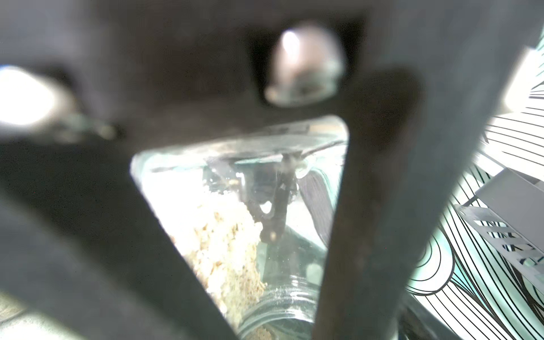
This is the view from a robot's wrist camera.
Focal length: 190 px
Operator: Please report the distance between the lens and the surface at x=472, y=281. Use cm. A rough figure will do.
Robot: The depth is 31 cm.
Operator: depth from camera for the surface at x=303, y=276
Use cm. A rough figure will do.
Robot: 23 cm.
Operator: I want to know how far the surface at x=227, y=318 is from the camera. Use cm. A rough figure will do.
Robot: Its depth is about 25 cm.
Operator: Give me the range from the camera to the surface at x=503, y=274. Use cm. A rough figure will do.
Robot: Depth: 28 cm.
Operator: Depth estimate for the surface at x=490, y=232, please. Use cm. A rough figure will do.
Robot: That's 20 cm.
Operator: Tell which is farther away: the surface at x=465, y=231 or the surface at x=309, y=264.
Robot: The farther one is the surface at x=465, y=231.
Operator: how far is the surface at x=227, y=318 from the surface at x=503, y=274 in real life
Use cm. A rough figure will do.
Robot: Close to 41 cm.
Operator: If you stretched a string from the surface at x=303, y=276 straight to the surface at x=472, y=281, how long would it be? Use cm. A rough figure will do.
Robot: ~30 cm
